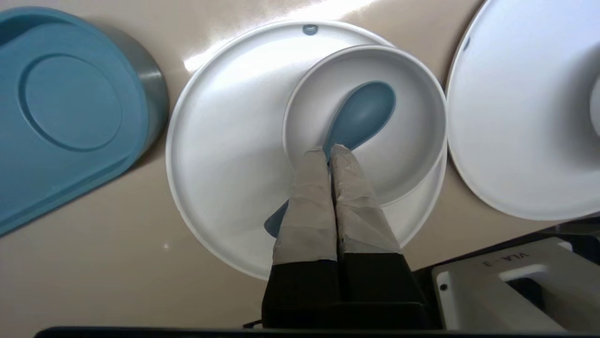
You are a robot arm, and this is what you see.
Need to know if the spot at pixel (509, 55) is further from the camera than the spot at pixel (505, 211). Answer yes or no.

no

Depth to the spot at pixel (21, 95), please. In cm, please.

22.0cm

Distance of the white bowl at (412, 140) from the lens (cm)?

23.2cm

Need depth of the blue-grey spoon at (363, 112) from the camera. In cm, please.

22.8cm

